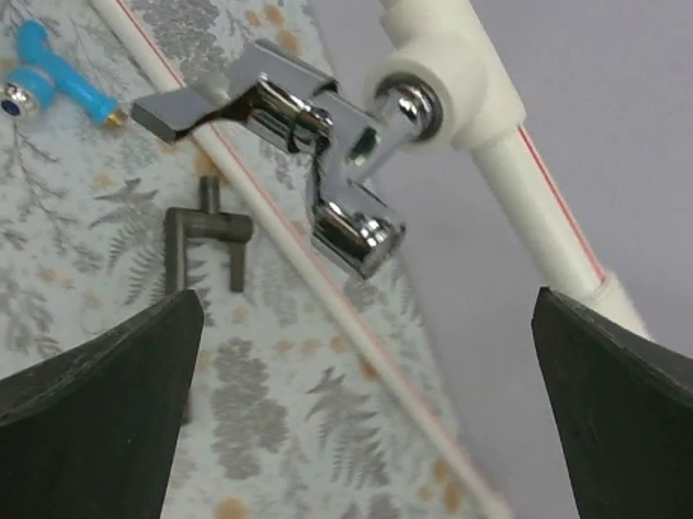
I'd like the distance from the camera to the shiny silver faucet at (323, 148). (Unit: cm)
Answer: 18.1 centimeters
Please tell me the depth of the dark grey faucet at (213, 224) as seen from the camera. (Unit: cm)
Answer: 56.7 centimeters
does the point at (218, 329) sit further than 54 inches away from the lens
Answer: no
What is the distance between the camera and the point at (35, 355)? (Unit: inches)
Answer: 18.0 inches
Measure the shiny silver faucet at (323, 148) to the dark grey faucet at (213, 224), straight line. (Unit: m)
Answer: 0.404 meters
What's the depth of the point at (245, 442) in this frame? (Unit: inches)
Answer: 22.3 inches
